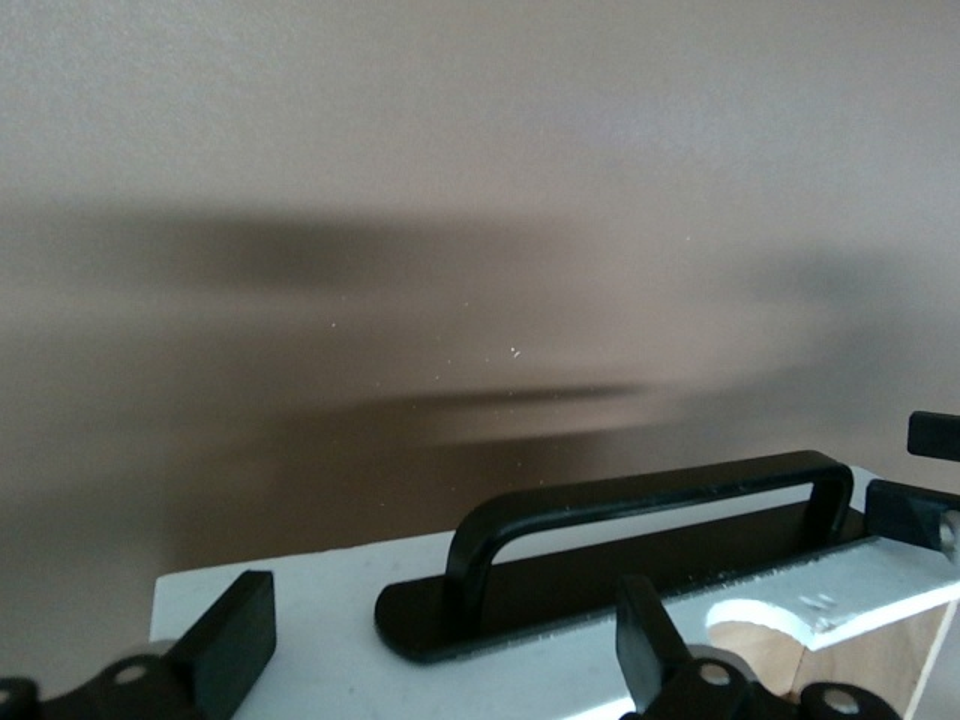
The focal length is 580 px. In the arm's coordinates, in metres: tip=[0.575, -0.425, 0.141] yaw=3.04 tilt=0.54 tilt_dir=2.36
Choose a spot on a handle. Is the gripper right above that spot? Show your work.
Handle: at (512, 516)
Spot straight below the gripper: (337, 384)
Gap right in the picture ≈ 0.024 m
Gap up in the picture ≈ 0.011 m, ignoring height (the point only appears below the landing spot because of the viewpoint)
Picture right, in the arm's axes = (cos(yaw), sin(yaw)) = (cos(3.04), sin(3.04)) = (-0.995, 0.101)
Picture up, in the arm's axes = (-sin(yaw), cos(yaw)) = (-0.101, -0.995)
Move = gap right × picture right + gap up × picture up = 0.024 × (-0.995, 0.101) + 0.011 × (-0.101, -0.995) = (-0.025, -0.009) m
New position = tip + move = (0.575, -0.425) + (-0.025, -0.009) = (0.550, -0.434) m
Distance to move = √((-0.025)² + (-0.009)²) = 0.027 m
Lined up (within 0.02 m)? 0.027 ≥ 0.02, so no
